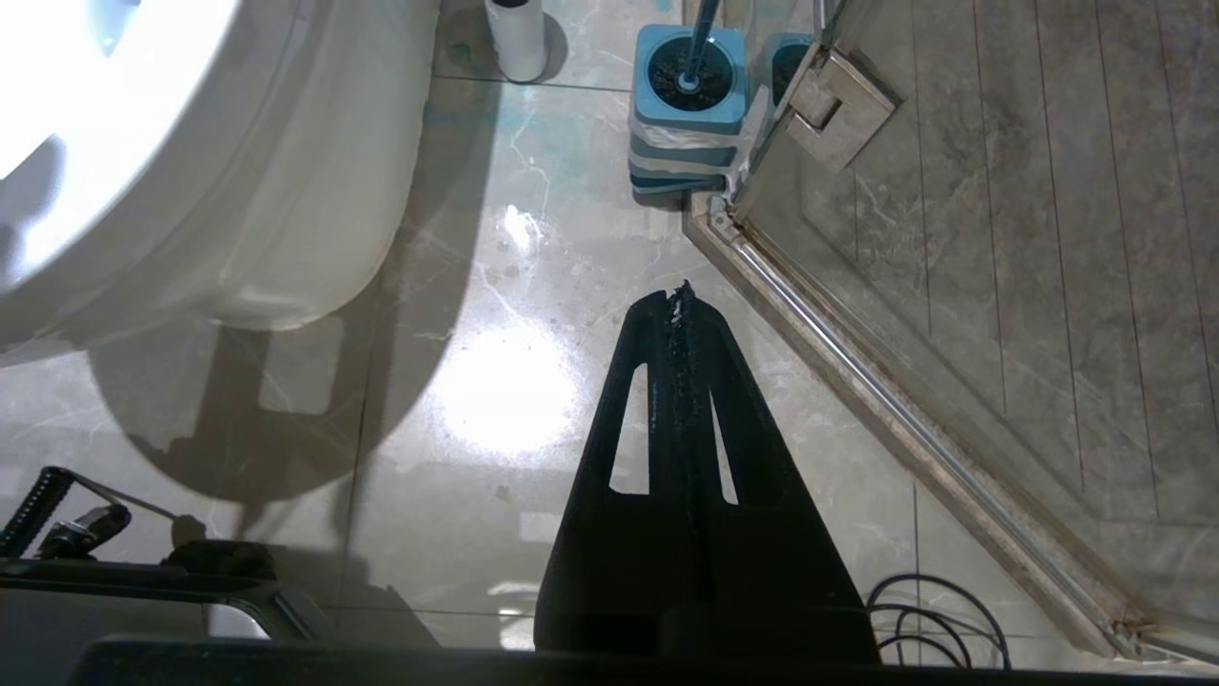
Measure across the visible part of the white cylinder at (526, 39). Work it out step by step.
Real size ≈ 5.6 cm
Edge pixels: (494, 42), (544, 38)
Apparent size = √((544 - 494)² + (42 - 38)²) = 50 px
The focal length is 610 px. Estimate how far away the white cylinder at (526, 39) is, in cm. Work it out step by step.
Distance = focal length × real size / apparent size = 610 × 5.6 / 50 = 68.3 cm
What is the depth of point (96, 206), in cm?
27.6
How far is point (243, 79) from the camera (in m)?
0.31
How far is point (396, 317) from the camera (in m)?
0.66
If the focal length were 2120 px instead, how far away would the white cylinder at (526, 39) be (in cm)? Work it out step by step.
Distance = focal length × real size / apparent size = 2120 × 5.6 / 50 = 237.4 cm
